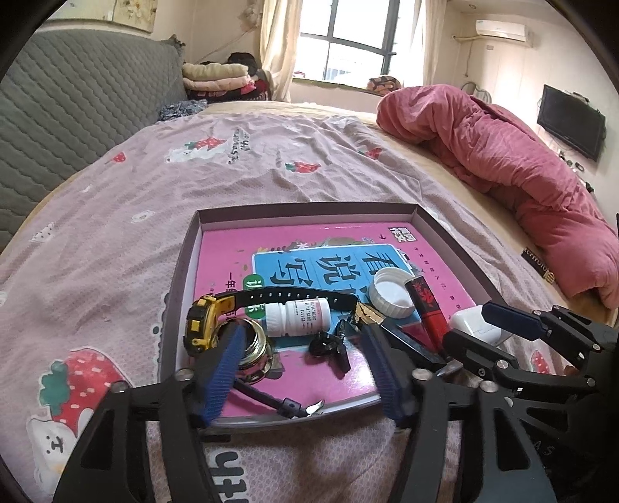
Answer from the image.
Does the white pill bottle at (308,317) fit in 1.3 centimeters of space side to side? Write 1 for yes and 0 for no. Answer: 0
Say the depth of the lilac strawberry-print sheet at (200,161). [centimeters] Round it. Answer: 43
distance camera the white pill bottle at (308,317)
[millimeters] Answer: 166
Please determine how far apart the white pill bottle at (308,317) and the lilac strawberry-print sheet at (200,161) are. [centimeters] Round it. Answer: 43
